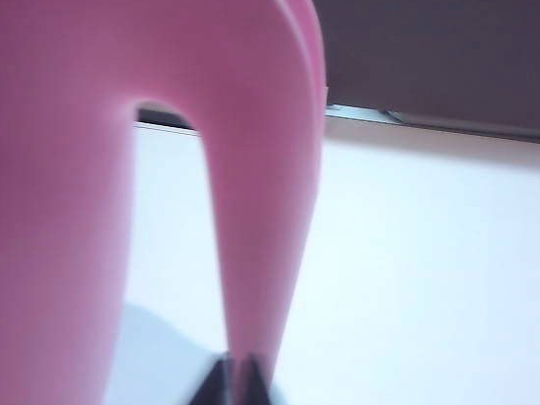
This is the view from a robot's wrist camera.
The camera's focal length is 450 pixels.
Q1. I need to know: is the spot at [451, 221] nearer the camera than the spot at [439, 310] is? Yes or no?
A1. no

Q2. Range to the spot at [372, 352]? A rough figure will do.
A2. approximately 11in

Q3. How far away does the spot at [447, 277] sit from the point where this was shot? A rough figure will do.
A3. approximately 14in

Q4. Distance of the spot at [325, 286] from the lens? A rough figure will do.
A4. approximately 13in

Q5. What's the depth of the spot at [451, 192] in this frame? A rough figure will do.
A5. approximately 19in

Q6. Compute the depth of the spot at [370, 382] in camera coordinates. A rough figure will do.
A6. approximately 10in

Q7. Tell me how far it is between the spot at [451, 192] and the spot at [325, 286]. A rough figure will do.
A7. approximately 9in

Q8. how far the spot at [451, 221] from the spot at [447, 277]
A rough figure will do.
A8. approximately 4in

